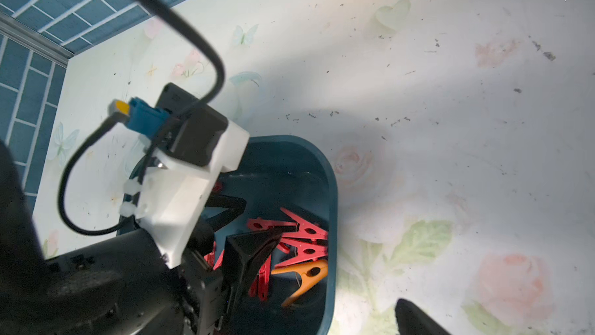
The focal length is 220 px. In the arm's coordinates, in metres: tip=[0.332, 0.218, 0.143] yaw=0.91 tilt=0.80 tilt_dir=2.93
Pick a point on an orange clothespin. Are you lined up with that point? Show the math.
Orange clothespin: at (313, 271)
Going straight down, the gripper lands at: (340, 276)
Gap right in the picture ≈ -0.024 m
Gap up in the picture ≈ 0.004 m
Picture right, in the arm's axes = (cos(yaw), sin(yaw)) = (cos(0.91), sin(0.91)) = (0.614, 0.790)
Picture up, in the arm's axes = (-sin(yaw), cos(yaw)) = (-0.790, 0.614)
Move = gap right × picture right + gap up × picture up = -0.024 × (0.614, 0.790) + 0.004 × (-0.790, 0.614) = (-0.018, -0.017) m
Target = tip + move = (0.332, 0.218) + (-0.018, -0.017) = (0.314, 0.201) m
Length of the move = √((-0.018)² + (-0.017)²) = 0.025 m
Lined up (within 0.02 m)? 0.025 ≥ 0.02, so no
